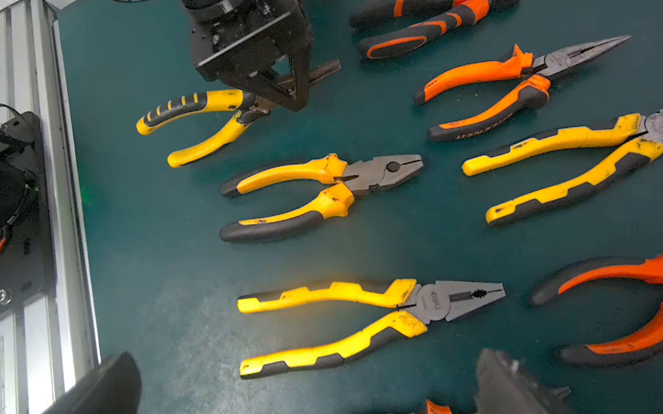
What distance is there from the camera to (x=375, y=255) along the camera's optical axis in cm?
28.0

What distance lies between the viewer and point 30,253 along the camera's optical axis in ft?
0.968

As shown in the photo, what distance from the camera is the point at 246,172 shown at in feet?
0.997

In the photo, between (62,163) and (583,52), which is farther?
(62,163)

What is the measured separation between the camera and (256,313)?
27.2cm

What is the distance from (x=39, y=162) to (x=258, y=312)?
0.883 ft

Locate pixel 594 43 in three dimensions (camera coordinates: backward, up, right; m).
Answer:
(-0.305, 0.125, 0.211)

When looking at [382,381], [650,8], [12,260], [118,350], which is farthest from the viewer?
[650,8]

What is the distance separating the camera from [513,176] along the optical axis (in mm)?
290

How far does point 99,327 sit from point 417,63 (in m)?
0.347

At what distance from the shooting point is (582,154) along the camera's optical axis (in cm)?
29.2

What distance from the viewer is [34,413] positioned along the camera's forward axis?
258 mm

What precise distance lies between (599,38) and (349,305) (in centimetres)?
30.4

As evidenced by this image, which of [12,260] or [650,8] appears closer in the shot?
[12,260]

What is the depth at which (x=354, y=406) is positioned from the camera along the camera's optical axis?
0.247 meters

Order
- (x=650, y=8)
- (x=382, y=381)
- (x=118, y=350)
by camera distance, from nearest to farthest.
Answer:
1. (x=382, y=381)
2. (x=118, y=350)
3. (x=650, y=8)

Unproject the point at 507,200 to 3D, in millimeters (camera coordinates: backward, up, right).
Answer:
(-284, 6, 130)

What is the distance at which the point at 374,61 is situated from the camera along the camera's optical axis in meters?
0.345

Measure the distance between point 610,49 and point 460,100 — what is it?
119mm

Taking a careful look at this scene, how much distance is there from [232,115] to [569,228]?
287 millimetres

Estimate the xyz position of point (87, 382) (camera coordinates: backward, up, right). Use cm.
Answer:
(-7.9, -3.6, -5.5)

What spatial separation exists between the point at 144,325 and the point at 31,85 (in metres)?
0.314

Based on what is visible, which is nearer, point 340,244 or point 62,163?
point 340,244
